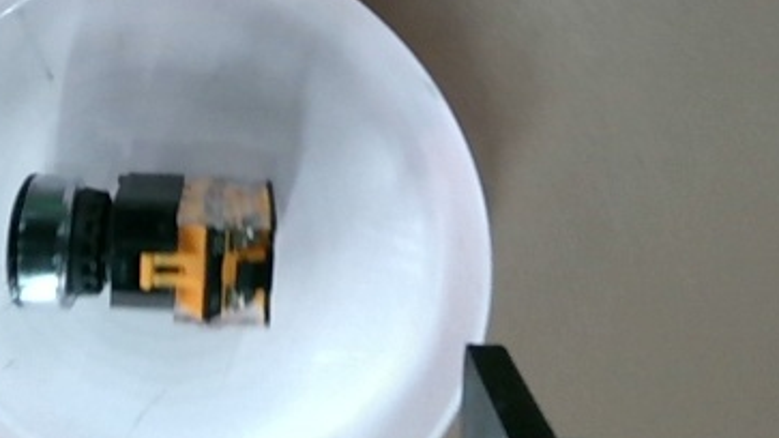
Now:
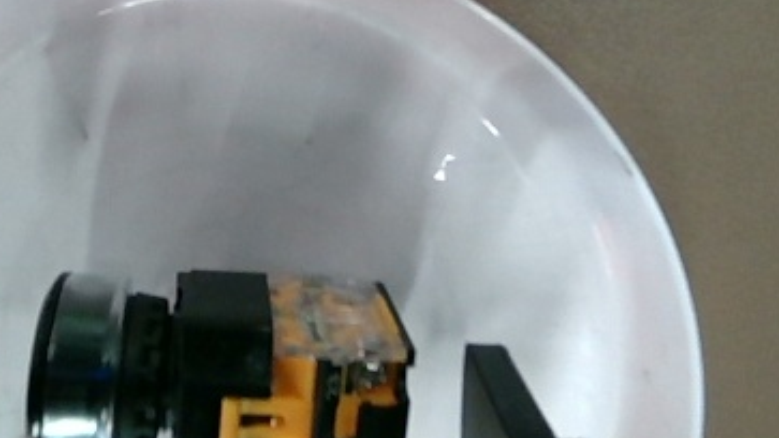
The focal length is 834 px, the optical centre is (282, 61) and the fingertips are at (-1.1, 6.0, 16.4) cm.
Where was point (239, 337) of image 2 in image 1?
[154, 214]
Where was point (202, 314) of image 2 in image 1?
[131, 201]
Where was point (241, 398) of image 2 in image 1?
[154, 254]
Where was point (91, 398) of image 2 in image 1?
[51, 260]
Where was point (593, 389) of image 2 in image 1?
[424, 253]
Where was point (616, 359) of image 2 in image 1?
[440, 229]
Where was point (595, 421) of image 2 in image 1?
[427, 278]
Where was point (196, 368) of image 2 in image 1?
[123, 235]
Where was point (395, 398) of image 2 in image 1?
[266, 254]
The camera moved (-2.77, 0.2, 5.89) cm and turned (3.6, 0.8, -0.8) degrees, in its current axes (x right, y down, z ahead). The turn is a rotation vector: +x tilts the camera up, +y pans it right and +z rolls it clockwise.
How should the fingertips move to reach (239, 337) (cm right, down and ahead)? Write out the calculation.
Same point in image 1: (154, 214)
Lens distortion: small
Without the rotation = (154, 214) rotated by (-3.6, -0.8, 0.8) degrees = (138, 267)
Shift in x = 138 − 239 = -101 px
Pixels from centre = 138 − 282 = -144 px
Depth = (focal length × move right − pixels from centre × move ahead) / shift = (834 × (-2.77) − (-144) × 5.89) / (-101) = (-2310.18 − (-848.16)) / (-101) = -1462.02 / (-101) = 14.5 cm
Right of the camera = (x − centre x) × depth / focal length = (239 − 282) × 14.5 / 834 = -0.7 cm
Down from the camera = (y − centre y) × depth / focal length = (337 − 61) × 14.5 / 834 = 4.8 cm
Offset = (right, down, depth) − fingertips = (-0.7, 4.8, 14.5) − (-1.1, 6.0, 16.4) = (0.4, -1.2, -1.9) cm
Between the fingers? maybe
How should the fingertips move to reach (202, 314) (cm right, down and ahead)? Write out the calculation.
Same point in image 1: (131, 201)
Lens distortion: small
Without the rotation = (131, 201) rotated by (-3.6, -0.8, 0.8) degrees = (115, 254)
Shift in x = 115 − 202 = -87 px
Pixels from centre = 115 − 282 = -167 px
Depth = (focal length × move right − pixels from centre × move ahead) / shift = (834 × (-2.77) − (-167) × 5.89) / (-87) = (-2310.18 − (-983.63)) / (-87) = -1326.55 / (-87) = 15.2 cm
Right of the camera = (x − centre x) × depth / focal length = (202 − 282) × 15.2 / 834 = -1.5 cm
Down from the camera = (y − centre y) × depth / focal length = (314 − 61) × 15.2 / 834 = 4.6 cm
Offset = (right, down, depth) − fingertips = (-1.5, 4.6, 15.2) − (-1.1, 6.0, 16.4) = (-0.4, -1.4, -1.2) cm
Between the fingers? maybe
